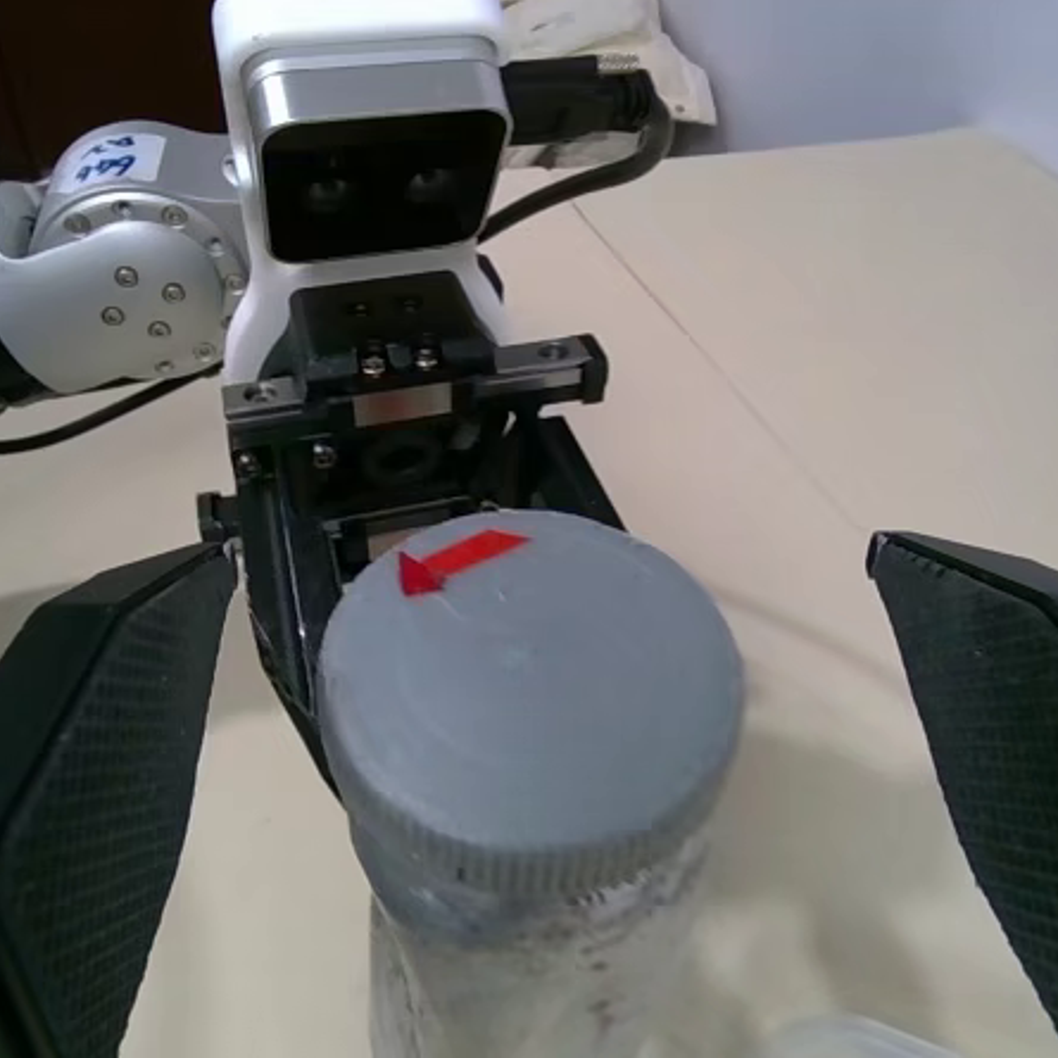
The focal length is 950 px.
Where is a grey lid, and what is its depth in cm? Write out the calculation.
Position in the image: (533, 716)
Endpoints: (319, 702), (740, 702)
Apparent size = 740 - 319 = 421 px
Physical size ≈ 4.4 cm
Distance = focal length · physical size / apparent size = 950 · 4.4 / 421 = 9.9 cm
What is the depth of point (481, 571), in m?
0.109
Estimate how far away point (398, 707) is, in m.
0.096
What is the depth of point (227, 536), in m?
0.186
